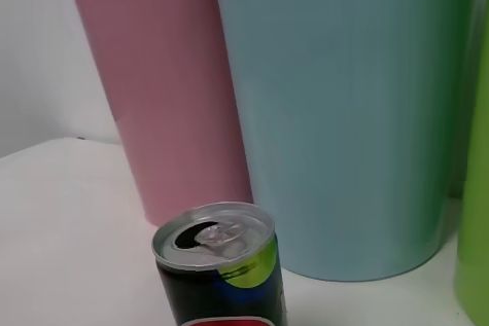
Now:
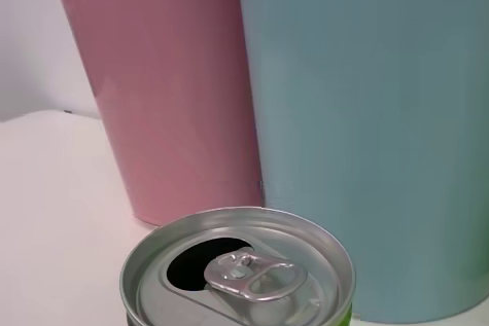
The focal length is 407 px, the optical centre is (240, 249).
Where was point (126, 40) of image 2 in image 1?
[140, 76]
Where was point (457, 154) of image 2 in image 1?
[379, 147]
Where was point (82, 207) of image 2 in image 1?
[101, 214]
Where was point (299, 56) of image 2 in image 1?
[264, 84]
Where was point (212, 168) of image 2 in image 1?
[209, 172]
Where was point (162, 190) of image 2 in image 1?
[169, 193]
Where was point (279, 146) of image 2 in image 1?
[257, 149]
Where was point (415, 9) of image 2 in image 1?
[335, 52]
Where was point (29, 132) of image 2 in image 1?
[48, 157]
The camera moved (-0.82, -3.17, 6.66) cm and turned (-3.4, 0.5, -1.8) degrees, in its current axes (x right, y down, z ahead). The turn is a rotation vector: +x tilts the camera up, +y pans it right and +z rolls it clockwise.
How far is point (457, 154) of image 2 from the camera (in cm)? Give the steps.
Match in image 1: (379, 147)
Lens distortion: small
Without the rotation = (379, 147) rotated by (3.4, -0.5, 1.8) degrees = (381, 126)
Disparity in x = 381 - 457 = -76 px
Pixels from centre = 381 - 240 = 141 px
Depth = (focal length × move right - pixels from centre × move ahead) / disparity = (407 × (-0.82) - 141 × 6.66) / (-76) = (-333.74 - 939.06) / (-76) = -1272.8 / (-76) = 16.7 cm
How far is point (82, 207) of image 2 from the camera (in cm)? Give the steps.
Match in image 1: (101, 214)
Lens distortion: small
Without the rotation = (101, 214) rotated by (3.4, -0.5, 1.8) degrees = (98, 185)
Disparity in y = 185 - 207 = -22 px
Pixels from centre = 185 - 249 = -64 px
Depth = (focal length × move down - pixels from centre × move ahead) / disparity = (407 × (-3.17) - (-64) × 6.66) / (-22) = (-1290.19 - (-426.24)) / (-22) = -863.95 / (-22) = 39.3 cm
